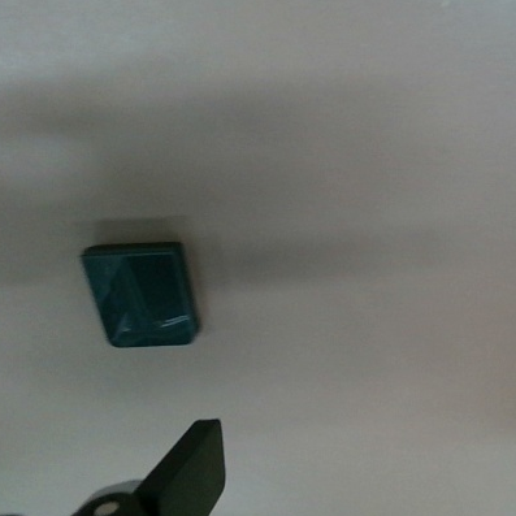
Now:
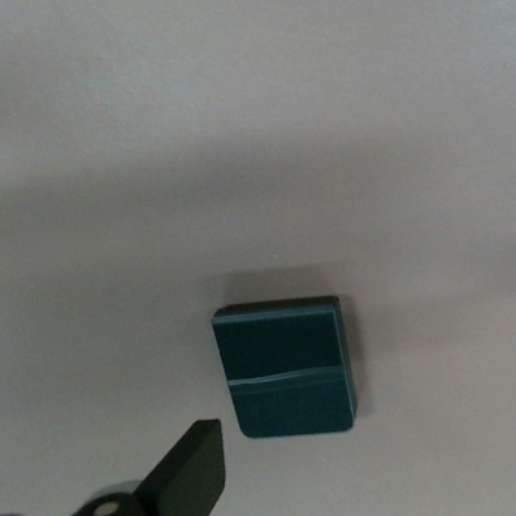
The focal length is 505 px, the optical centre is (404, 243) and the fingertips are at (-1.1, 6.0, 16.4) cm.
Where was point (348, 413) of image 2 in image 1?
[187, 332]
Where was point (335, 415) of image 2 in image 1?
[178, 333]
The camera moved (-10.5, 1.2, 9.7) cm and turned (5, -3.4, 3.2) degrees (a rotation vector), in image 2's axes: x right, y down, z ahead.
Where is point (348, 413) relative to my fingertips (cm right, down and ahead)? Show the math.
In image 1: (187, 332)
Lens distortion: small
Without the rotation = (187, 332) rotated by (-5, 3.4, -3.2) degrees = (224, 387)
Disparity in x = 224 − 348 = -124 px
Pixels from centre = 224 − 404 = -180 px
Depth = (focal length × move right − pixels from centre × move ahead) / disparity = (505 × (-10.5) − (-180) × 9.7) / (-124) = (-5302.5 − (-1746)) / (-124) = -3556.5 / (-124) = 28.7 cm
Right of the camera = (x − centre x) × depth / focal length = (348 − 404) × 28.7 / 505 = -3.2 cm
Down from the camera = (y − centre y) × depth / focal length = (413 − 243) × 28.7 / 505 = 9.7 cm
Offset = (right, down, depth) − fingertips = (-3.2, 9.7, 28.7) − (-1.1, 6.0, 16.4) = (-2.1, 3.7, 12.3) cm
Between the fingers? no
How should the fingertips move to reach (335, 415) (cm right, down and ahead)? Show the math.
In image 1: (178, 333)
Lens distortion: small
Without the rotation = (178, 333) rotated by (-5, 3.4, -3.2) degrees = (215, 388)
Disparity in x = 215 − 335 = -120 px
Pixels from centre = 215 − 404 = -189 px
Depth = (focal length × move right − pixels from centre × move ahead) / disparity = (505 × (-10.5) − (-189) × 9.7) / (-120) = (-5302.5 − (-1833.3)) / (-120) = -3469.2 / (-120) = 28.9 cm
Right of the camera = (x − centre x) × depth / focal length = (335 − 404) × 28.9 / 505 = -3.9 cm
Down from the camera = (y − centre y) × depth / focal length = (415 − 243) × 28.9 / 505 = 9.8 cm
Offset = (right, down, depth) − fingertips = (-3.9, 9.8, 28.9) − (-1.1, 6.0, 16.4) = (-2.8, 3.8, 12.5) cm
Between the fingers? no
